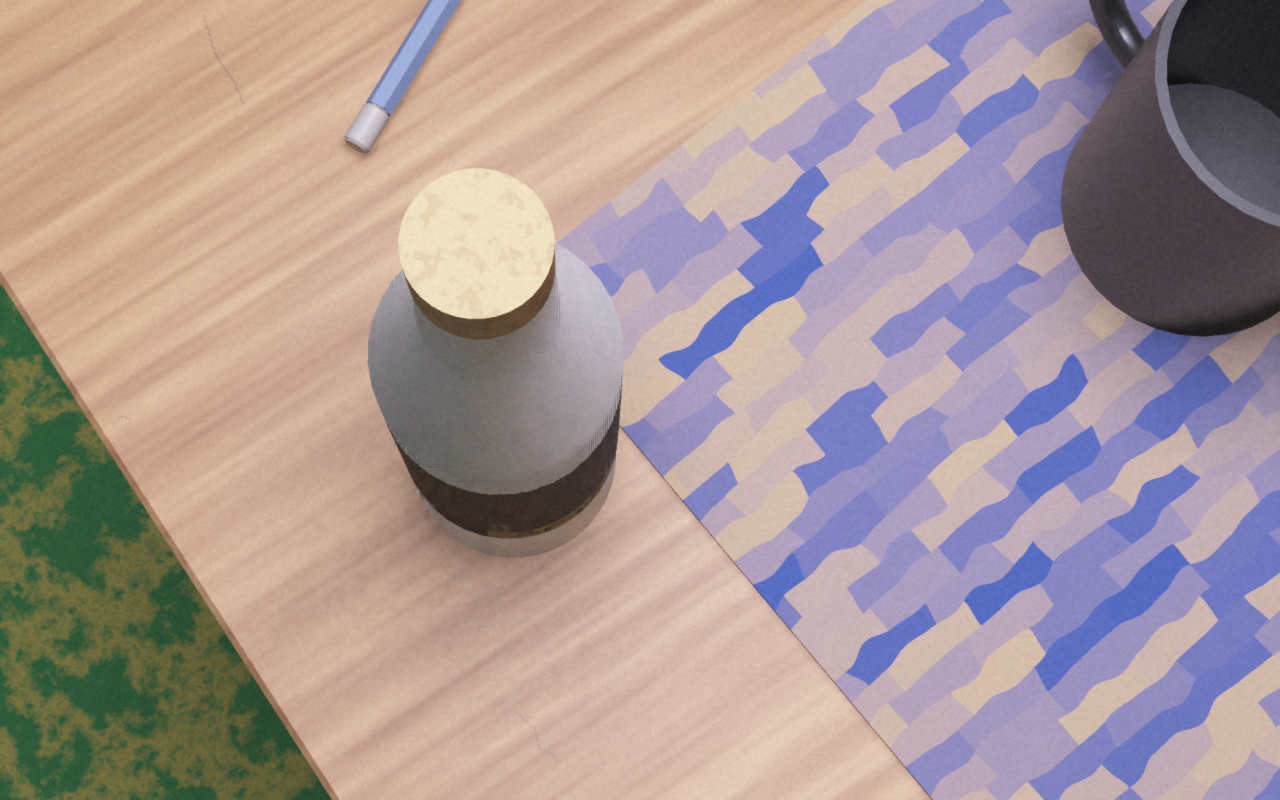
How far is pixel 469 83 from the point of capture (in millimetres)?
667

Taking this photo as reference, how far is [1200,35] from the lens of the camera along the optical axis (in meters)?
0.624

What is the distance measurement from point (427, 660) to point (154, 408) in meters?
0.111

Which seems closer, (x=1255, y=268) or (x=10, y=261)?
(x=1255, y=268)

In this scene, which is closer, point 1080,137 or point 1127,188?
point 1127,188

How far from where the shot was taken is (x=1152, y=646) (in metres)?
0.635

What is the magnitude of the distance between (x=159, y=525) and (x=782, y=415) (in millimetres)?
186

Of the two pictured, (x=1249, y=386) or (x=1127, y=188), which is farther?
(x=1249, y=386)

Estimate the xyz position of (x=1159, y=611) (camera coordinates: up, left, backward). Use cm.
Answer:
(-6.2, -15.2, -63.7)

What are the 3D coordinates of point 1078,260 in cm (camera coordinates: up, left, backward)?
(4.2, -13.2, -65.6)

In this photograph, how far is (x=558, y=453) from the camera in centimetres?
50.1

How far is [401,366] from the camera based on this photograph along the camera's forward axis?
0.484 meters

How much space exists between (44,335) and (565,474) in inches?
8.04

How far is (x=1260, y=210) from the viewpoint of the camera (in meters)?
0.546

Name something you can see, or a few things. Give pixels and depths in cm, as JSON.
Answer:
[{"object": "bottle", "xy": [498, 367], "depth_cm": 45.5}]

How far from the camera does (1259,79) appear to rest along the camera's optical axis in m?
0.652

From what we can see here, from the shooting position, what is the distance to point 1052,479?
2.113 feet

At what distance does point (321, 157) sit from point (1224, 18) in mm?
268
